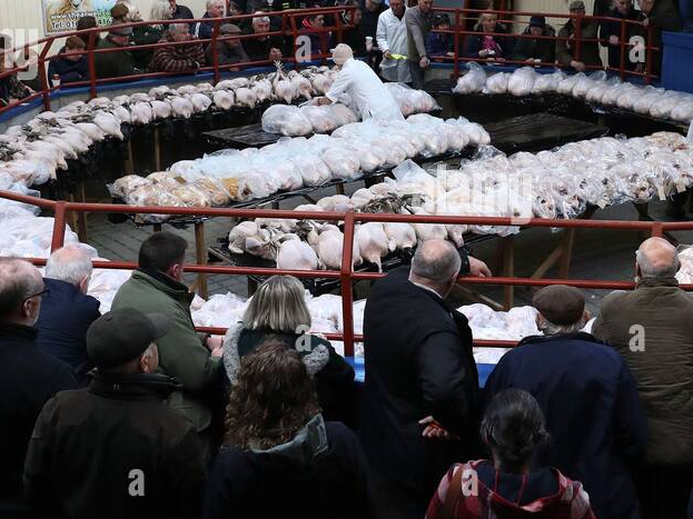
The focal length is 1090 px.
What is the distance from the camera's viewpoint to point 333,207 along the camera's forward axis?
8.78m

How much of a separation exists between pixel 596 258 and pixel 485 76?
15.6 feet

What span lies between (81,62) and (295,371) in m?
12.3

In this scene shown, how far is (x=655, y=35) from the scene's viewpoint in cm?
1376

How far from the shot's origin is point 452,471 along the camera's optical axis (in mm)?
3512

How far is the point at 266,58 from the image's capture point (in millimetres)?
15534

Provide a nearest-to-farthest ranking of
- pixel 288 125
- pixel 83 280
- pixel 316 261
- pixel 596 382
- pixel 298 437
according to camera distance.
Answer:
pixel 298 437
pixel 596 382
pixel 83 280
pixel 316 261
pixel 288 125

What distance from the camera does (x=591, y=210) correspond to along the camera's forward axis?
9520 mm

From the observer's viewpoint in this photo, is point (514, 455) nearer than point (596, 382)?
Yes

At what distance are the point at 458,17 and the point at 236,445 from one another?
12.5m

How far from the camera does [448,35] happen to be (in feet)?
50.7

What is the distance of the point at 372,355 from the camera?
4.38m

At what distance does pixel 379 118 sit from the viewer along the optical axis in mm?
11746

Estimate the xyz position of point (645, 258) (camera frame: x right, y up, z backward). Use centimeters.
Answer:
(125, 0, -446)

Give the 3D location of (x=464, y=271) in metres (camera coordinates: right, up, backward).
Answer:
(0.78, -0.08, -7.19)

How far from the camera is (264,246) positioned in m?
7.74

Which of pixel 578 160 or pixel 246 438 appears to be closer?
pixel 246 438

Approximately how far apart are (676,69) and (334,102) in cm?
441

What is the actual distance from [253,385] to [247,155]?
278 inches

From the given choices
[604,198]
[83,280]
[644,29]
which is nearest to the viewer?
[83,280]

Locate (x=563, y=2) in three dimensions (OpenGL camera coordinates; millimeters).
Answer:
(3699, 4396, -18303)

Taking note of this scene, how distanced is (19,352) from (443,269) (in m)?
1.60

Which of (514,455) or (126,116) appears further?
(126,116)
